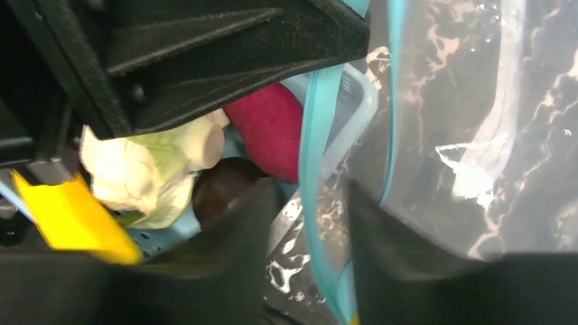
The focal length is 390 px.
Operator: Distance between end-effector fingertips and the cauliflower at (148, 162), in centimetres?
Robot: 13.0 cm
